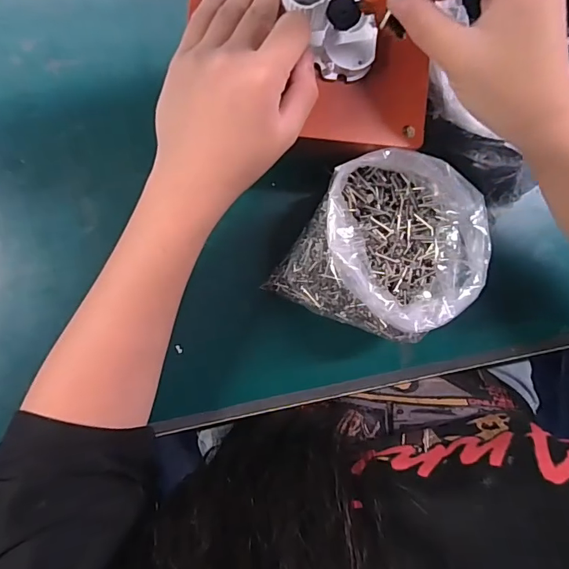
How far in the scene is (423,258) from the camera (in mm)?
304

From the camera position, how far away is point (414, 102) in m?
0.286

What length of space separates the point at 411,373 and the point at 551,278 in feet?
0.457

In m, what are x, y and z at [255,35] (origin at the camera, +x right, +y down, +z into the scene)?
(-0.016, -0.133, 0.243)

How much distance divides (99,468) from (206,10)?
0.271m

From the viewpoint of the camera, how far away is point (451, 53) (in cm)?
23.7

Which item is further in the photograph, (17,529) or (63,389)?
(63,389)

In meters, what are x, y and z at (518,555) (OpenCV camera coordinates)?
(0.102, 0.119, 0.200)

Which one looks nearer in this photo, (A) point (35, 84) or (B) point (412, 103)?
(B) point (412, 103)

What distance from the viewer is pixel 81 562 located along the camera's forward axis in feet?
0.757

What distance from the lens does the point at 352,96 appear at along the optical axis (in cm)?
27.9

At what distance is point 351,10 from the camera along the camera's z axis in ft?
0.913

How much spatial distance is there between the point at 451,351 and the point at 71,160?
1.064ft

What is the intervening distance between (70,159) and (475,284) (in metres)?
0.298

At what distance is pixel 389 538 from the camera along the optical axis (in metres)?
0.217

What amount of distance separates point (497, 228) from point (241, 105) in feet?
0.776

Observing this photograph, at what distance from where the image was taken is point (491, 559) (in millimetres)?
202

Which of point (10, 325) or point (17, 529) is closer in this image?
point (17, 529)

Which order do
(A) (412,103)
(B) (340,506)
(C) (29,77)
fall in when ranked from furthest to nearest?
1. (C) (29,77)
2. (A) (412,103)
3. (B) (340,506)

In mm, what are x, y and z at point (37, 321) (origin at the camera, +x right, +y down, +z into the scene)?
(-184, 28, 342)

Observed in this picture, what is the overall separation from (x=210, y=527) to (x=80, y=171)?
0.859 ft

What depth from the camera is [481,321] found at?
363 millimetres

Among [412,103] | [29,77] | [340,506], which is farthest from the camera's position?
[29,77]
